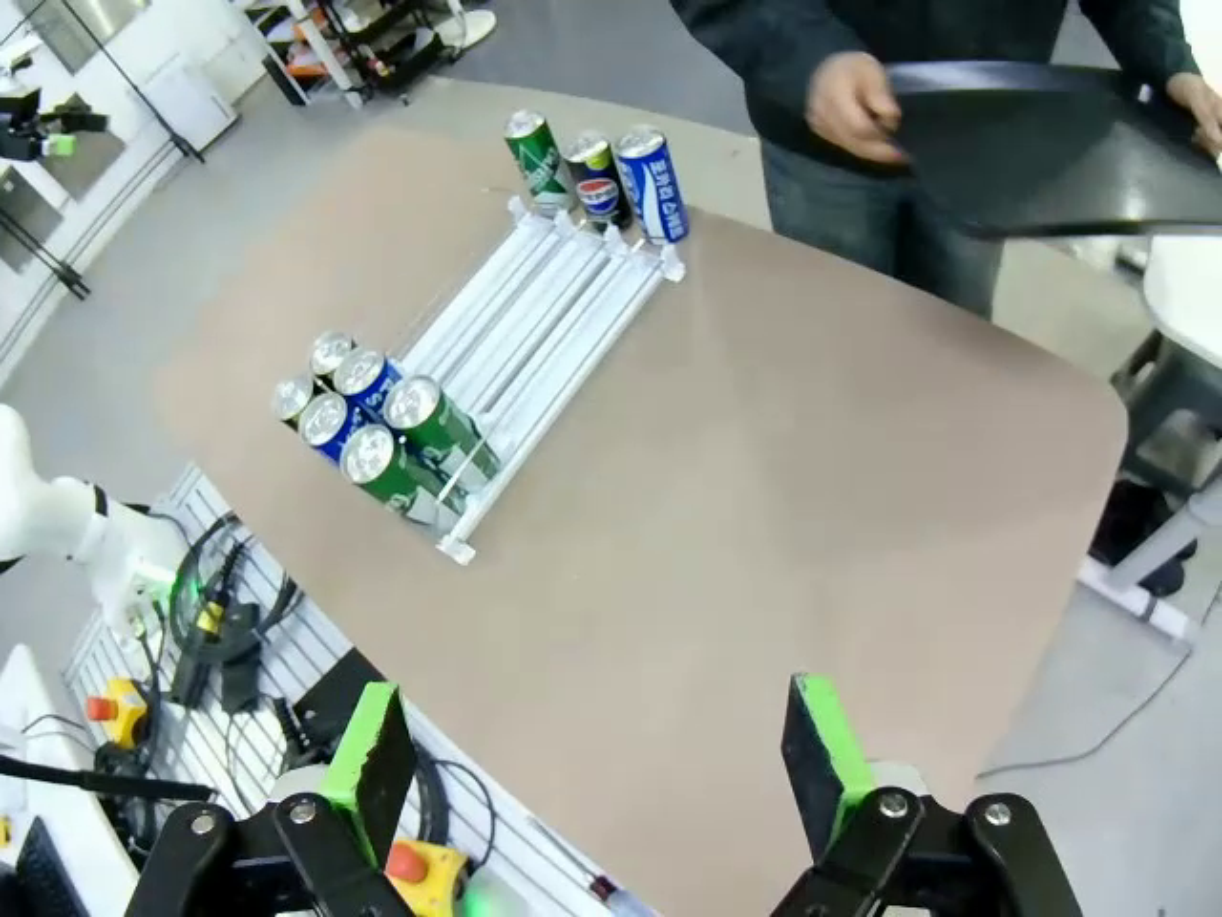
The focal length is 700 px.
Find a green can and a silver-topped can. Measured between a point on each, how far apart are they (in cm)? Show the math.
Green can: at (527, 134), depth: about 69.0 cm
Silver-topped can: at (367, 373), depth: about 57.9 cm
Gap in the image plane: about 30.5 cm
Depth gap = 69.0 - 57.9 = 11.1 cm
Distance = sqrt(gap in the image plane^2 + depth gap^2) = sqrt(30.5^2 + 11.1^2) = 32.5 cm
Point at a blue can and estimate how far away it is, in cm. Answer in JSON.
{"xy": [642, 153], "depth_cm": 62.9}
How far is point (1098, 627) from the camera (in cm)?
119.8
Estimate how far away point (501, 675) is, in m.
0.58
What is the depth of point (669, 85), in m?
2.27
